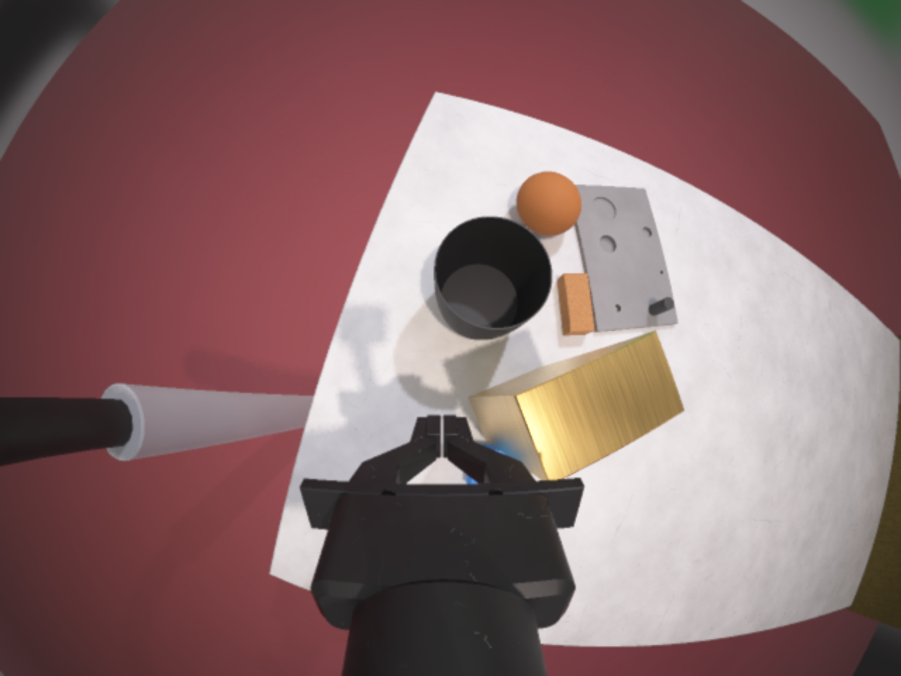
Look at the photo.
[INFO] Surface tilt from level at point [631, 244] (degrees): 0
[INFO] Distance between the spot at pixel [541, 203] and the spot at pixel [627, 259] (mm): 127
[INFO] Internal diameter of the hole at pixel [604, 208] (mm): 31
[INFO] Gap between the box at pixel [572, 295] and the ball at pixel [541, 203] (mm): 39
